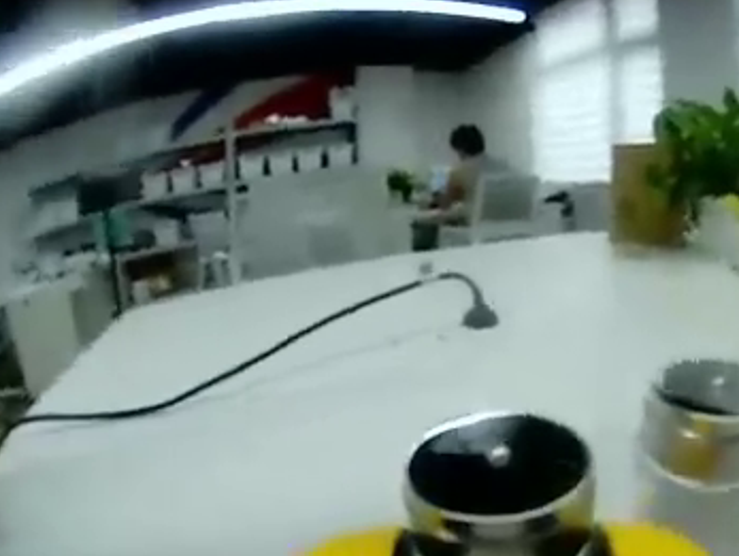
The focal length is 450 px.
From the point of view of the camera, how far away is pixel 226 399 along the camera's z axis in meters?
0.362

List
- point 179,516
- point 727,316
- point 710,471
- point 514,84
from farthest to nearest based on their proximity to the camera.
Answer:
1. point 514,84
2. point 727,316
3. point 179,516
4. point 710,471

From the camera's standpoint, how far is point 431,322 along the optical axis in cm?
49.5

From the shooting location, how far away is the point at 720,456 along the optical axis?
3.18 inches

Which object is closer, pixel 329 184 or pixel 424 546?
pixel 424 546

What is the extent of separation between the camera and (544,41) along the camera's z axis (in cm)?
361.2

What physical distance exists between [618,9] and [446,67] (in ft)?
9.047

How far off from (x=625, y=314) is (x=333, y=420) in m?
0.345

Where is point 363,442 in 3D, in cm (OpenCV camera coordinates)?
(-0.7, 10.2, 26.8)

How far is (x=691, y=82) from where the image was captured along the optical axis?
2120 mm

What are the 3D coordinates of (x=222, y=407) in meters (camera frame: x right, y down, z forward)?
(-0.128, 0.101, 0.348)

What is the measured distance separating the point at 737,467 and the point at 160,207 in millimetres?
5310

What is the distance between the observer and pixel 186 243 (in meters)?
4.611

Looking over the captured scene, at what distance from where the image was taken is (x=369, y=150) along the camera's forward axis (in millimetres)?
4981

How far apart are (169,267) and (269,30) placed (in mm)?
2758

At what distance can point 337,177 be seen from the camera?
1.434 m

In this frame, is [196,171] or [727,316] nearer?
[727,316]
